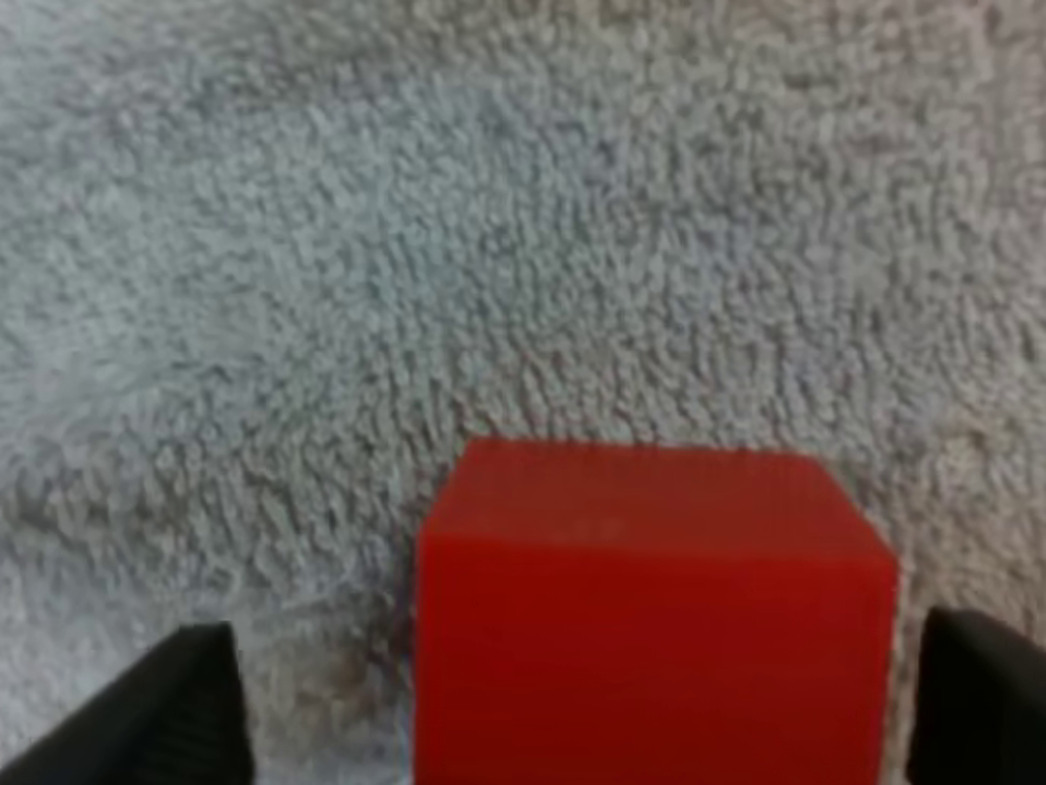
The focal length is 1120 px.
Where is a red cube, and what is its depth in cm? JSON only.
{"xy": [655, 627], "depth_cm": 9.4}
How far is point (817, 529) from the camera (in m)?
0.100
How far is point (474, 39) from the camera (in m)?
0.125
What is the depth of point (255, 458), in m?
0.134
